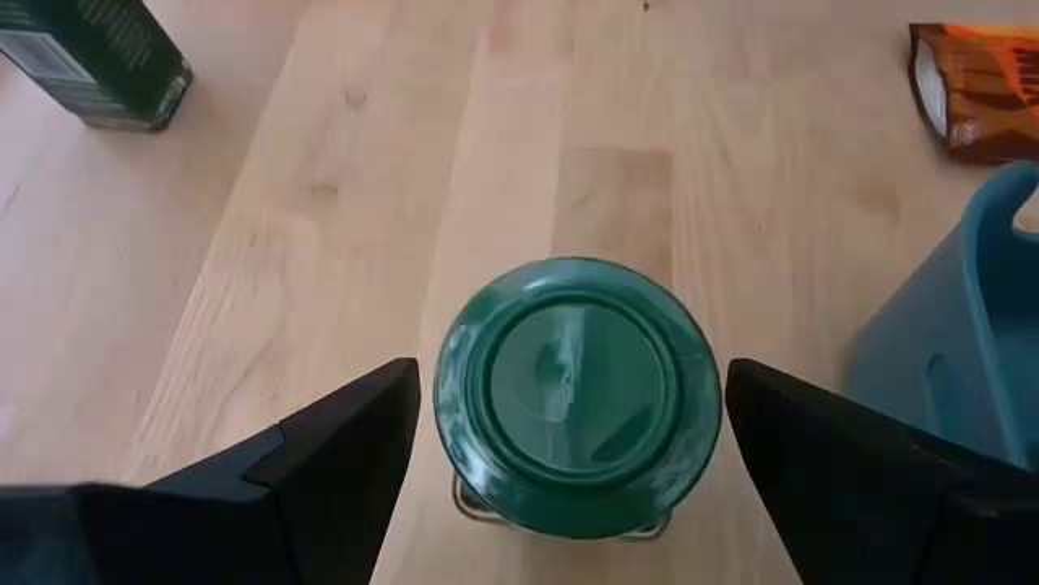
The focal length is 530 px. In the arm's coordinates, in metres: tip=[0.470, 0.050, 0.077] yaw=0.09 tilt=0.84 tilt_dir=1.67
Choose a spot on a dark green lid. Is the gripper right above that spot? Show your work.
Dark green lid: pixel (577, 387)
Going straight down, the gripper lands at: (572, 389)
Gap right in the image ≈ -0.001 m
Gap up in the image ≈ -0.009 m
Image right, in the arm's axes = (cos(yaw), sin(yaw)) = (cos(0.09), sin(0.09)) = (0.996, 0.090)
Image up, in the arm's axes = (-sin(yaw), cos(yaw)) = (-0.090, 0.996)
Move = gap right * image right + gap up * image up = -0.001 * (0.996, 0.090) + (-0.009) * (-0.090, 0.996) = (0.000, -0.009) m
Target = tip + move = (0.470, 0.050) + (0.000, -0.009) = (0.470, 0.041) m
Length of the move = sqrt(0.000^2 + (-0.009)^2) = 0.009 m
Lined up (within 0.02 m)? 0.009 < 0.02, so yes
